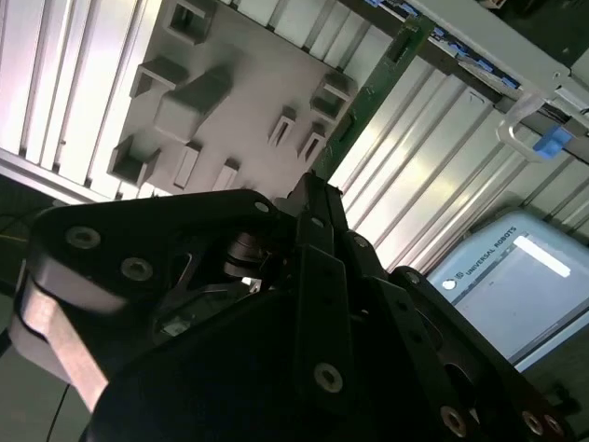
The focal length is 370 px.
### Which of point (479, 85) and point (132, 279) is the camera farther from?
point (479, 85)

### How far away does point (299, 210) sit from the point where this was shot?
5.5 inches

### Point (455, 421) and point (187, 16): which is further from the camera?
point (187, 16)

